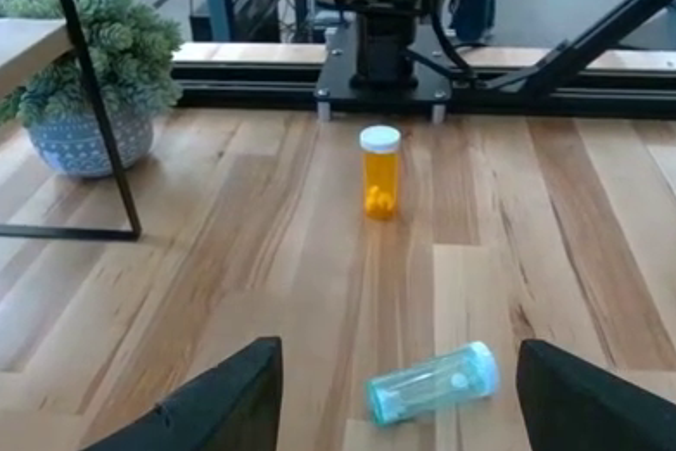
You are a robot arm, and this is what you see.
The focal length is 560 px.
Tool tip up/down in camera frame to the blue bottle at x=431, y=382 = Down
the blue bottle at x=431, y=382 distance along gripper axis = 14.3 cm
approach-axis distance from the gripper tips to the upright orange bottle at x=381, y=170 = 28.7 cm
